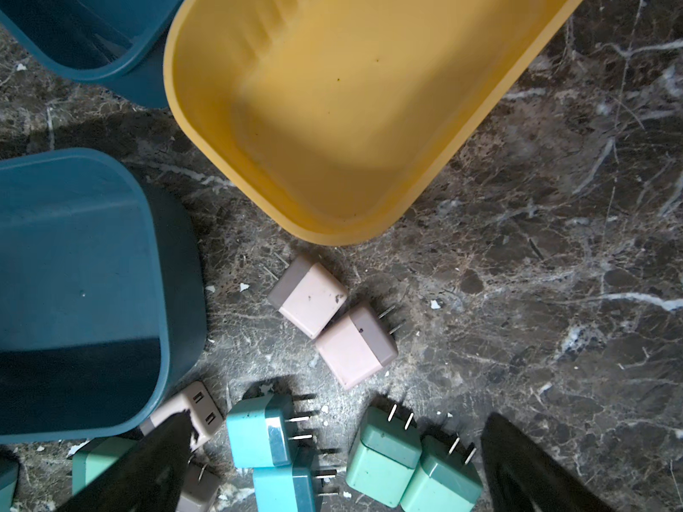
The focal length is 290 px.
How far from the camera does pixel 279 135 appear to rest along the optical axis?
222 mm

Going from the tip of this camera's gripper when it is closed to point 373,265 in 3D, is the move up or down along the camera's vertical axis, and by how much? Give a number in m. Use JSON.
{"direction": "up", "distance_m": 0.045}

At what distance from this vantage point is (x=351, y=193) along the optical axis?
0.218 m

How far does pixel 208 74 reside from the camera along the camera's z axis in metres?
0.188

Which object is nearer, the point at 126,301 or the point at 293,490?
the point at 293,490

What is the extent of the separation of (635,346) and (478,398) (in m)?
0.112

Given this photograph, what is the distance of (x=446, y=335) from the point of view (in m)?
0.216

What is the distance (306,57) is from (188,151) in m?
0.115

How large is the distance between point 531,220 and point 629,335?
9.9cm

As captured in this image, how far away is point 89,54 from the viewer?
0.721ft

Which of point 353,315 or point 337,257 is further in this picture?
point 337,257

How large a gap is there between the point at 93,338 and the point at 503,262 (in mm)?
335

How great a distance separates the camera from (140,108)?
0.768ft

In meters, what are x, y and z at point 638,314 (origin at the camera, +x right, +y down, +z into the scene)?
(0.206, 0.038, 0.205)

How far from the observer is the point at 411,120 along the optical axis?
0.213m

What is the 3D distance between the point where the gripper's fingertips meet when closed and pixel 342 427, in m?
0.149

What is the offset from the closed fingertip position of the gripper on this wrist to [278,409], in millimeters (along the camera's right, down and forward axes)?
(-43, 51, 109)

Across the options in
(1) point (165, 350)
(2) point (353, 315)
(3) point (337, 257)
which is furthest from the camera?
(3) point (337, 257)

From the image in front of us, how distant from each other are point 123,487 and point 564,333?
10.03 inches

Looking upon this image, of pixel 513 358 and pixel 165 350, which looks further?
pixel 513 358

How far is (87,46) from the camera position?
224 mm

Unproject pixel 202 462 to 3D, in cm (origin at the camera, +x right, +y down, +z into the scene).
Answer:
(-11.7, 16.1, 23.4)

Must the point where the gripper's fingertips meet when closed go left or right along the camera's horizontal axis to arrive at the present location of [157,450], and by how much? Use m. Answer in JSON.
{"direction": "left", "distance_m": 0.047}

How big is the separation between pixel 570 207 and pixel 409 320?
5.34 inches

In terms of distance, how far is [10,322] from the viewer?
9.61 inches

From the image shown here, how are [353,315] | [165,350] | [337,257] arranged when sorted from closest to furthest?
[165,350] → [353,315] → [337,257]

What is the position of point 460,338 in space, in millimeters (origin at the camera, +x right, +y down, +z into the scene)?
(88, 57, 215)
